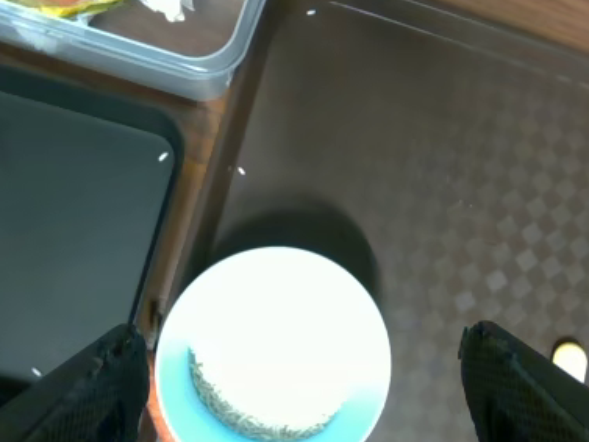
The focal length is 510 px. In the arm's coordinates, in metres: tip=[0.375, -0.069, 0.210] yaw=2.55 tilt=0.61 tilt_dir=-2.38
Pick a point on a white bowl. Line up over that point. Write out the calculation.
White bowl: at (277, 289)
Going straight down, the gripper lands at: (246, 276)
Gap right in the image ≈ 0.019 m
Gap up in the image ≈ -0.009 m
Image right, in the arm's axes = (cos(yaw), sin(yaw)) = (cos(2.55), sin(2.55)) = (-0.830, 0.558)
Image up, in the arm's axes = (-sin(yaw), cos(yaw)) = (-0.558, -0.830)
Move = gap right · image right + gap up · image up = 0.019 · (-0.830, 0.558) + (-0.009) · (-0.558, -0.830) = (-0.011, 0.018) m
New position = tip + move = (0.375, -0.069) + (-0.011, 0.018) = (0.364, -0.051) m
Distance to move = √((-0.011)² + 0.018²) = 0.021 m
Already lined up (within 0.02 m)? 0.021 ≥ 0.02, so no
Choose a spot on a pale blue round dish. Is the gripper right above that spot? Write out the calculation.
Pale blue round dish: at (361, 414)
Going straight down, the gripper lands at: (246, 276)
Gap right in the image ≈ 0.063 m
Gap up in the image ≈ -0.073 m
Image right, in the arm's axes = (cos(yaw), sin(yaw)) = (cos(2.55), sin(2.55)) = (-0.830, 0.558)
Image up, in the arm's axes = (-sin(yaw), cos(yaw)) = (-0.558, -0.830)
Move = gap right · image right + gap up · image up = 0.063 · (-0.830, 0.558) + (-0.073) · (-0.558, -0.830) = (-0.012, 0.096) m
New position = tip + move = (0.375, -0.069) + (-0.012, 0.096) = (0.363, 0.027) m
Distance to move = √((-0.012)² + 0.096²) = 0.097 m
Lined up (within 0.02 m)? 0.097 ≥ 0.02, so no
